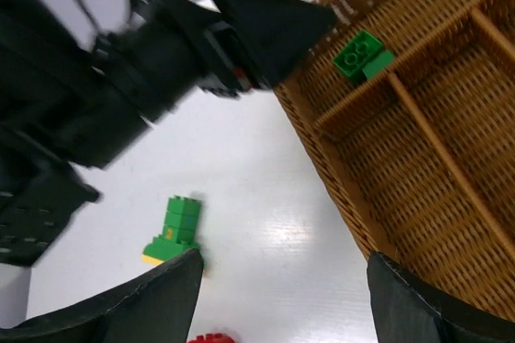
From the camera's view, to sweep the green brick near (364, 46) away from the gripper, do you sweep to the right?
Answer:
yes
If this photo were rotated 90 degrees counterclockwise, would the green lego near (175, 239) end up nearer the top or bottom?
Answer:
bottom
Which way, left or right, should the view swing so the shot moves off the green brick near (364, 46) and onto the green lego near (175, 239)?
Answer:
left
